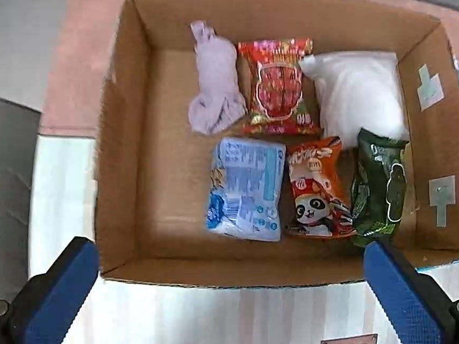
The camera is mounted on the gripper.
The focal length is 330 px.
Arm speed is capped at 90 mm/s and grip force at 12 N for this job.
> Please estimate how far the pale blue tissue pack located at (246, 189) lies from the red snack bag located at (280, 88).
approximately 10.7 cm
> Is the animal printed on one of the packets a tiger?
No, the animal on the packet is a panda.
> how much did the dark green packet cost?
Can't tell from a photo.
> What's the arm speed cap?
The arm speed is capped at 90 mm/s.
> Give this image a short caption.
Assorted packets and a cloth in a cardboard box
